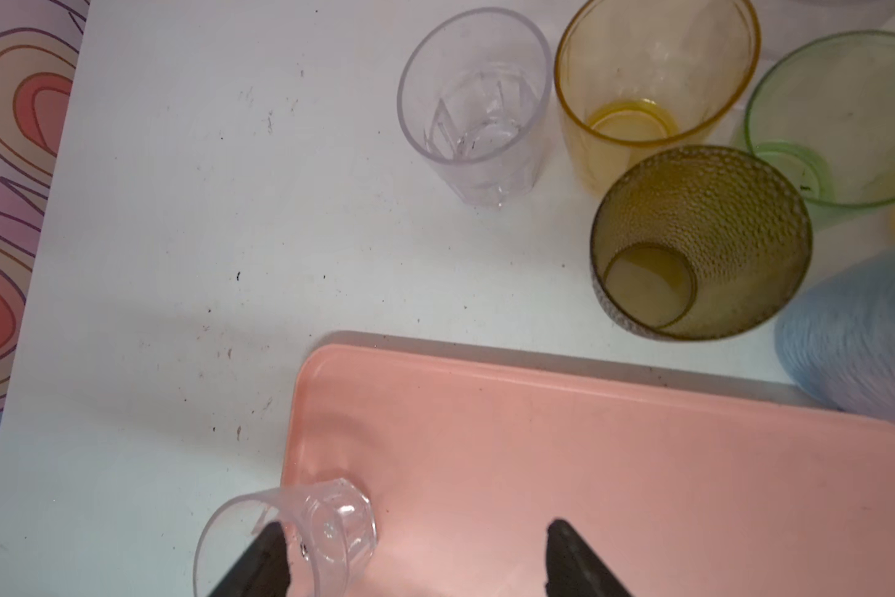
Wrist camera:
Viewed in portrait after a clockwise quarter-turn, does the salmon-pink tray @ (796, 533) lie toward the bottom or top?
bottom

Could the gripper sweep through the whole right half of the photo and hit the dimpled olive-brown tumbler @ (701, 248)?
yes

